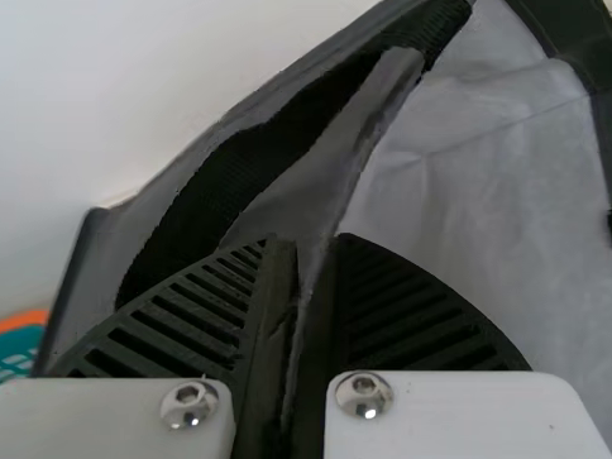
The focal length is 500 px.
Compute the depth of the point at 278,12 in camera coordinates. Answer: The depth of the point at 278,12 is 435 mm.
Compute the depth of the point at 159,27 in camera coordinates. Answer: The depth of the point at 159,27 is 426 mm.
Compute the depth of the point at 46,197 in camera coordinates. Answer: The depth of the point at 46,197 is 575 mm.
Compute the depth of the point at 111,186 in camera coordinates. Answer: The depth of the point at 111,186 is 581 mm.
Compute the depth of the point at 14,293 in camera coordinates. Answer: The depth of the point at 14,293 is 723 mm.
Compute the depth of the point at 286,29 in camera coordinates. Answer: The depth of the point at 286,29 is 451 mm.
